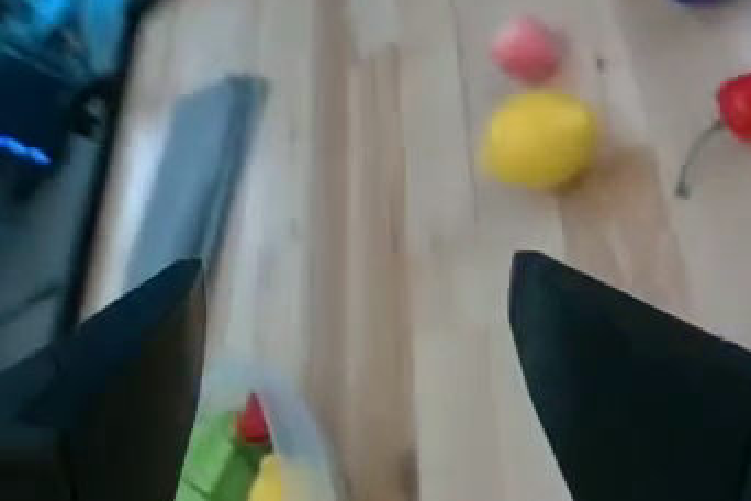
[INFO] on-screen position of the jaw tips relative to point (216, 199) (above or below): below
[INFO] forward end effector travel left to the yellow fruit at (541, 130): 191 mm
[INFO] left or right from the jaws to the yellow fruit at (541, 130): right
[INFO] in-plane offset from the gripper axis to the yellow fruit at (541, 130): right: 96 mm, down: 34 mm
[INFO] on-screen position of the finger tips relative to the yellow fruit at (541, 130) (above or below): below
